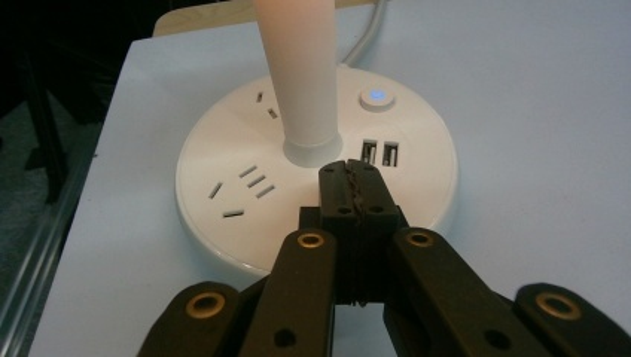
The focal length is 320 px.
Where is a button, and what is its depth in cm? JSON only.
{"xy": [375, 97], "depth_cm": 15.0}
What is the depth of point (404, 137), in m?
0.137
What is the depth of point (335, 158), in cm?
13.3
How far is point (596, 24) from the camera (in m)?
0.225
